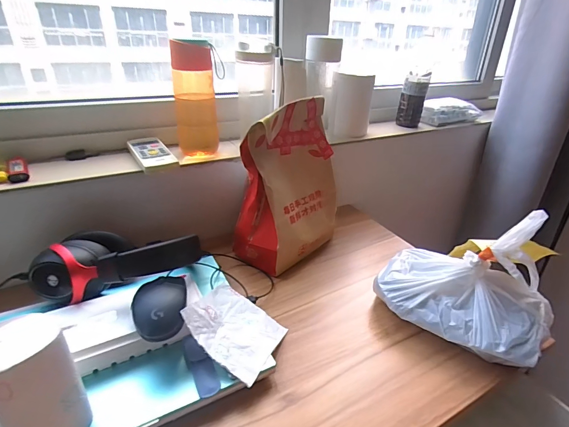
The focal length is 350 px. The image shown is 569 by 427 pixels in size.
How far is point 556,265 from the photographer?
1114mm

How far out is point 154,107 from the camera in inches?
55.46

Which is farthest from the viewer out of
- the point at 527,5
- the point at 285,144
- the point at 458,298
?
the point at 527,5

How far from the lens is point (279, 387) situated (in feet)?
1.380

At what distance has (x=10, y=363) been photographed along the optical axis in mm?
276

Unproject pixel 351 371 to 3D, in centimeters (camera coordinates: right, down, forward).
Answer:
(8.6, 20.2, 44.5)

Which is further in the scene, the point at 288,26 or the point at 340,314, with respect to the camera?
the point at 288,26

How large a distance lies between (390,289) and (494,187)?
65.2 centimetres

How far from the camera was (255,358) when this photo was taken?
0.421 metres

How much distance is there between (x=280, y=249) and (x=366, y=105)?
0.408 metres

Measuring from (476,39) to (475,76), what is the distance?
0.345 ft

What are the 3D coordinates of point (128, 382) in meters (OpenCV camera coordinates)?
(-0.181, 0.197, 0.418)

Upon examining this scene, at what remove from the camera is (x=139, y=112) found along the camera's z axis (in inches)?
53.15

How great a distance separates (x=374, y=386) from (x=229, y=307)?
0.212 metres

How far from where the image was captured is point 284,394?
413 mm

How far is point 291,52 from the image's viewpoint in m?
0.745

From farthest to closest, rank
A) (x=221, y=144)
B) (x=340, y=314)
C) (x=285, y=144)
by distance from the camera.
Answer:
(x=221, y=144) → (x=285, y=144) → (x=340, y=314)

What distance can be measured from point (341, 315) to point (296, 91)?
0.434 m

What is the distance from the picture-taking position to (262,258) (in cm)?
60.0

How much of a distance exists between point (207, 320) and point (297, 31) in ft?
1.985

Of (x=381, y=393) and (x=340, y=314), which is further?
(x=340, y=314)

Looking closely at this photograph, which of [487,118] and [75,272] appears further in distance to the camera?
[487,118]

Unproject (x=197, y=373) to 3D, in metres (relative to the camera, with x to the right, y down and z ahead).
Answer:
(-0.099, 0.184, 0.407)
